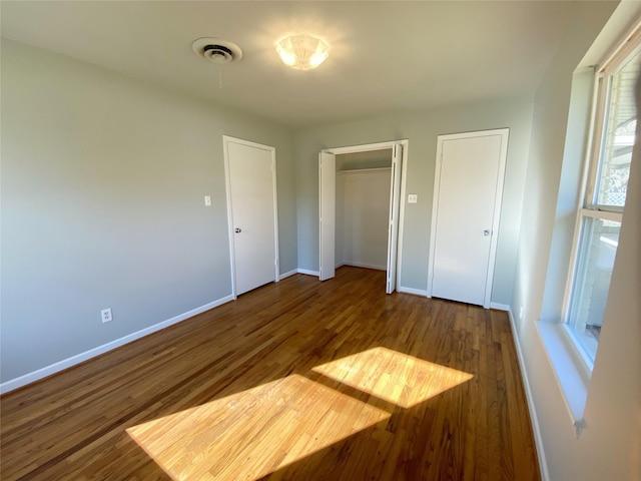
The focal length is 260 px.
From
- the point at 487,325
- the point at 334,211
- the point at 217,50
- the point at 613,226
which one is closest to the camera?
the point at 613,226

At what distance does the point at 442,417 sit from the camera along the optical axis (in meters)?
1.57

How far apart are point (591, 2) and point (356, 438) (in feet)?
8.01

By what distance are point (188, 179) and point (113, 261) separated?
40.6 inches

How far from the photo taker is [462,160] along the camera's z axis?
299 centimetres

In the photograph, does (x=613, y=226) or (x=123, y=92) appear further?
(x=123, y=92)

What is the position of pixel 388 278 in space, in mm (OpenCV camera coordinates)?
(920, 511, 3549)

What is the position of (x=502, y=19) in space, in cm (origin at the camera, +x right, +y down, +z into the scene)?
(108, -132, 155)

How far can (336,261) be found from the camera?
4.99m

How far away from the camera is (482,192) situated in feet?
9.62

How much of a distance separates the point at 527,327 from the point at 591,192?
1086mm

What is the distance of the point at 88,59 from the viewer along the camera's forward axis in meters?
1.96

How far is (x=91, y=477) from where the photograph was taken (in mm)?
1253

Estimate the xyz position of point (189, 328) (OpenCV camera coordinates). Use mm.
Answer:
(-1338, 897, 2670)

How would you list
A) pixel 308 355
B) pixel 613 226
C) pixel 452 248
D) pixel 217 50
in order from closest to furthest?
1. pixel 613 226
2. pixel 217 50
3. pixel 308 355
4. pixel 452 248

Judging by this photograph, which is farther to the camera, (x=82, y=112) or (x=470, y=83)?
(x=470, y=83)

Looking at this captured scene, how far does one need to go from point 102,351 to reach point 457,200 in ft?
12.6

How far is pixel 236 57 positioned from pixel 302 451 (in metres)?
2.59

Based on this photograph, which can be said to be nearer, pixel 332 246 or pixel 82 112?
pixel 82 112

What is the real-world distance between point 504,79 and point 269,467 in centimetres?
334

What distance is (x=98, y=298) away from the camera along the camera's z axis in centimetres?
218

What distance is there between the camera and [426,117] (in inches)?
123

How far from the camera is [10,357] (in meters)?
1.79
